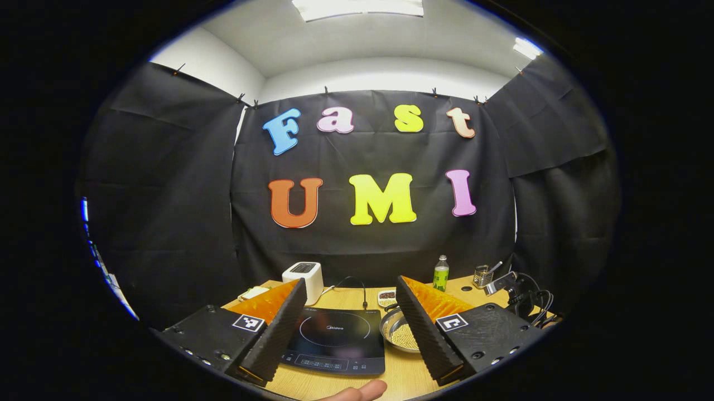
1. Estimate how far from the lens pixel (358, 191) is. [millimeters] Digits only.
956
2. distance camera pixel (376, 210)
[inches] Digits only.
36.9
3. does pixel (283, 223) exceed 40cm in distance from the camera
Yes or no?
yes
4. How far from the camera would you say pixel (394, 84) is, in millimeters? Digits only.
1115
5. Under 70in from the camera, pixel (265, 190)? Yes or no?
yes
